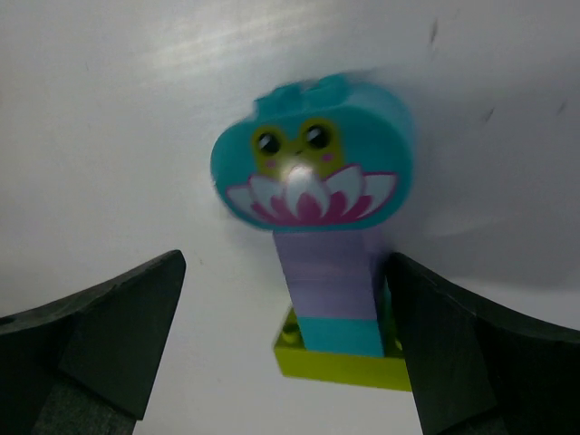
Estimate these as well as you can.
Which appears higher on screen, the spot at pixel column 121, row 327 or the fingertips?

the fingertips

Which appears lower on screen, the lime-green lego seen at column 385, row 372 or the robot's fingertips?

the lime-green lego seen at column 385, row 372

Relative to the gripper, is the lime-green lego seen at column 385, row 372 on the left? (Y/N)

N

